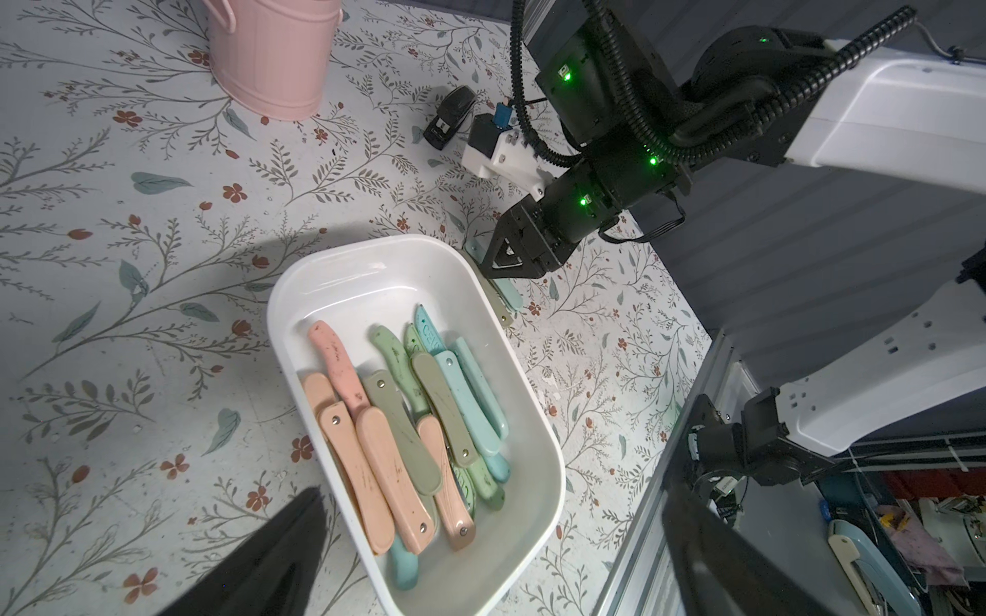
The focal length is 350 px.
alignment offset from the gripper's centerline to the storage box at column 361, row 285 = 0.115 m left; 0.032 m down
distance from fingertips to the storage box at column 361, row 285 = 0.246 m
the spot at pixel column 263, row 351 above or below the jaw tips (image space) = above
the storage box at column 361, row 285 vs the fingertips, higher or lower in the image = higher
